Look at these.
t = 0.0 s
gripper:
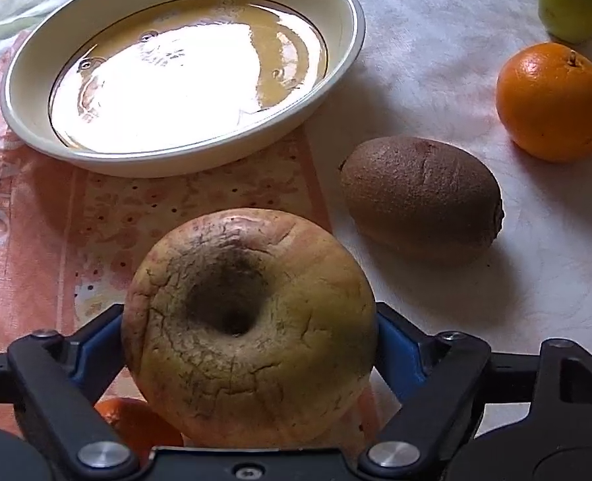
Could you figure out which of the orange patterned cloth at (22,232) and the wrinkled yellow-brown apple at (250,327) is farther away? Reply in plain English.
The orange patterned cloth is farther.
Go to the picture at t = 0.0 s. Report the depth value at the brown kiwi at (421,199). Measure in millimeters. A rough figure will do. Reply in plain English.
It's roughly 172 millimetres from the lens.
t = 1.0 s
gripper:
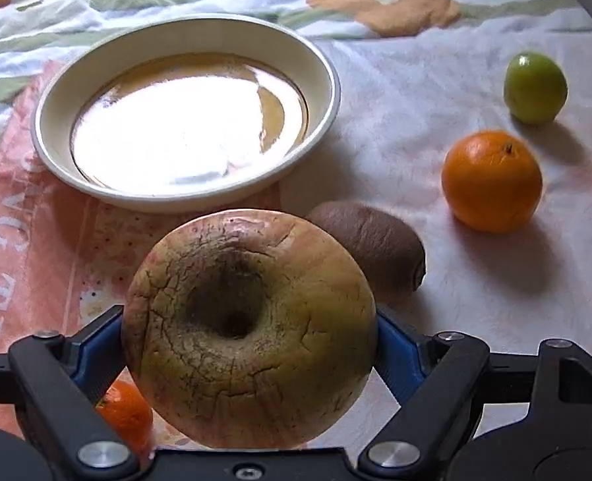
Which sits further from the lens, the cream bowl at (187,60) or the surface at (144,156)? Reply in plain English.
The more distant is the cream bowl at (187,60).
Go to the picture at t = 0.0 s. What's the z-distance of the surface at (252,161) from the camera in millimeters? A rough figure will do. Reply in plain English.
Somewhere near 226 millimetres.
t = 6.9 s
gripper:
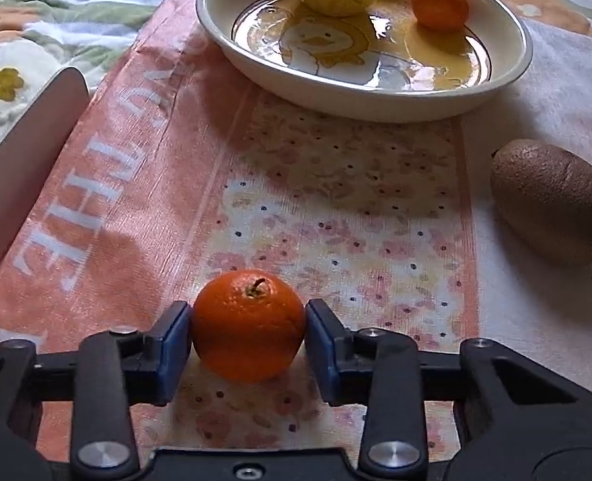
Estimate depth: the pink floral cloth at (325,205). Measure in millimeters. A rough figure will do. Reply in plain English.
About 210 millimetres from the camera.
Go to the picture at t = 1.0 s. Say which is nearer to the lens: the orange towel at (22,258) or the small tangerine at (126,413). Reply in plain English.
the small tangerine
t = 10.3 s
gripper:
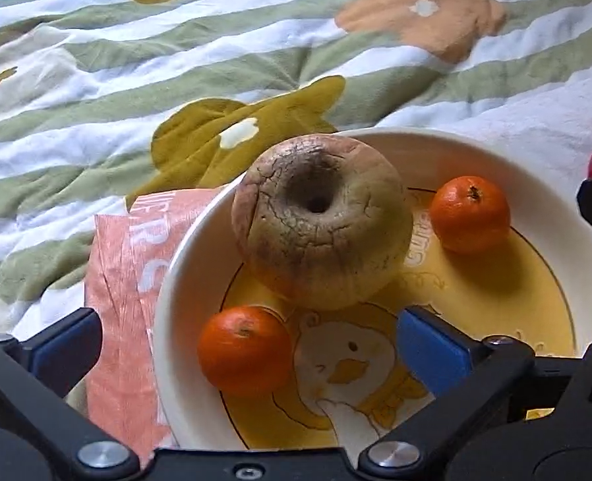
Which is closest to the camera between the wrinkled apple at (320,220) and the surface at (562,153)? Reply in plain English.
That's the wrinkled apple at (320,220).
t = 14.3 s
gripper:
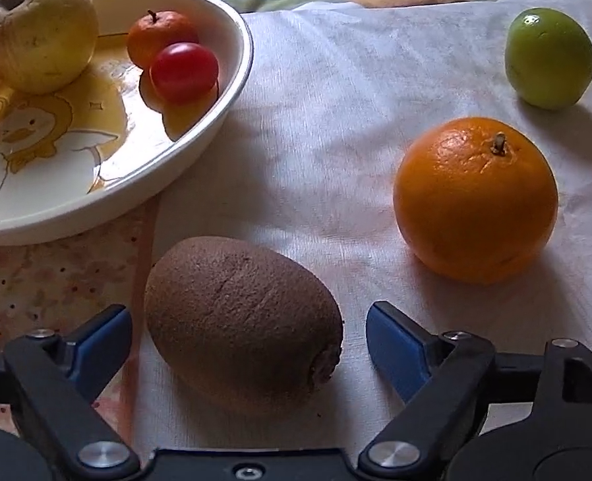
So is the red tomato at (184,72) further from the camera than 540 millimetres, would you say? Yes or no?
no
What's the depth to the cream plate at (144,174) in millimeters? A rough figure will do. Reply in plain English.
That's 164 millimetres.
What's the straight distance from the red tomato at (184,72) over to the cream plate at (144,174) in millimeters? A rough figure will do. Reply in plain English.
roughly 77 millimetres
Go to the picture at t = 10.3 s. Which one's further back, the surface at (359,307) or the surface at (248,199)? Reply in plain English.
The surface at (359,307), by depth.
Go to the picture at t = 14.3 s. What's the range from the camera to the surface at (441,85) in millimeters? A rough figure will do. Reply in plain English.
It's roughly 247 millimetres from the lens.
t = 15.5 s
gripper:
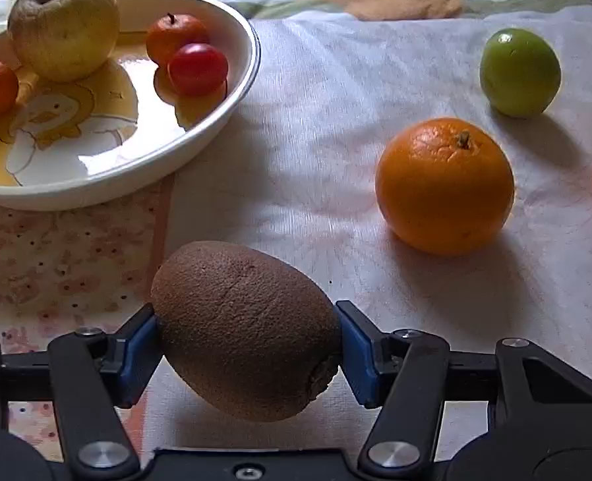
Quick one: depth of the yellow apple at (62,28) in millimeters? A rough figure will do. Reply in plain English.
Maybe 234 millimetres.
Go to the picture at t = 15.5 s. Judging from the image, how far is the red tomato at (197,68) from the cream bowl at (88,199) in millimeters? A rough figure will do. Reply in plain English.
Best guess: 98 millimetres.
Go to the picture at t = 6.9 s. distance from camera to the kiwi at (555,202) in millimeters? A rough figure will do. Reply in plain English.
Roughly 179 millimetres from the viewpoint.
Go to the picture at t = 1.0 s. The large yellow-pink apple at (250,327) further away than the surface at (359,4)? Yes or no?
no
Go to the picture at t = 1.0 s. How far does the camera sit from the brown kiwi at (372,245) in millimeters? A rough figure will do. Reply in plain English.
About 227 millimetres.
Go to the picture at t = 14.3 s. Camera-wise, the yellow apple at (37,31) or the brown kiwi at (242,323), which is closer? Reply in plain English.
The brown kiwi is the nearer one.
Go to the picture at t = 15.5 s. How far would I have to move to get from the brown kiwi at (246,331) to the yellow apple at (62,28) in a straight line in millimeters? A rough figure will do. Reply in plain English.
Around 216 millimetres.
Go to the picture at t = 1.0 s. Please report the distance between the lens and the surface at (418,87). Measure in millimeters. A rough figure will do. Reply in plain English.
It's about 357 millimetres away.
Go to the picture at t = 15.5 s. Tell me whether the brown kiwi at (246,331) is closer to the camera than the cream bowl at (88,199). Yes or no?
yes
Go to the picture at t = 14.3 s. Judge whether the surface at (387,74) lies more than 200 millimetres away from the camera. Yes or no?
yes
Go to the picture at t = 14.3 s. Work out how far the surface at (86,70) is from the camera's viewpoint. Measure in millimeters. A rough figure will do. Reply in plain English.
261 millimetres.
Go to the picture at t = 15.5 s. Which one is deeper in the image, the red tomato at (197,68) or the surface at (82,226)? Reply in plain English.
The red tomato at (197,68) is the more distant one.
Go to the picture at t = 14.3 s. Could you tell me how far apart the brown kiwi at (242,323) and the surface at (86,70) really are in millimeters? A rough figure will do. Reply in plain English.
Close to 210 millimetres.
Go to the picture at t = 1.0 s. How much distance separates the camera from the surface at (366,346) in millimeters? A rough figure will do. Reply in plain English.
Roughly 119 millimetres.
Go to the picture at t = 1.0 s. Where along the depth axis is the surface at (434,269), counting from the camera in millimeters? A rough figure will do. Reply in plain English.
The depth is 260 millimetres.
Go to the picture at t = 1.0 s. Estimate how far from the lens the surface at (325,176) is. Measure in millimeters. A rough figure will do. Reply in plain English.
Its depth is about 297 millimetres.
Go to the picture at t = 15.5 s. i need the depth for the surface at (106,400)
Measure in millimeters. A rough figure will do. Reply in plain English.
Close to 77 millimetres.
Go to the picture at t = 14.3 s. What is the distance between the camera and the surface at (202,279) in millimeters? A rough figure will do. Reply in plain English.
The surface at (202,279) sits about 139 millimetres away.
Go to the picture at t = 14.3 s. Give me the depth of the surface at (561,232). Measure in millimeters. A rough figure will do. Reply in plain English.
I'd estimate 188 millimetres.
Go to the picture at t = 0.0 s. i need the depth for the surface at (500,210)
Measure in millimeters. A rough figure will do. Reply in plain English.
It's roughly 177 millimetres from the lens.
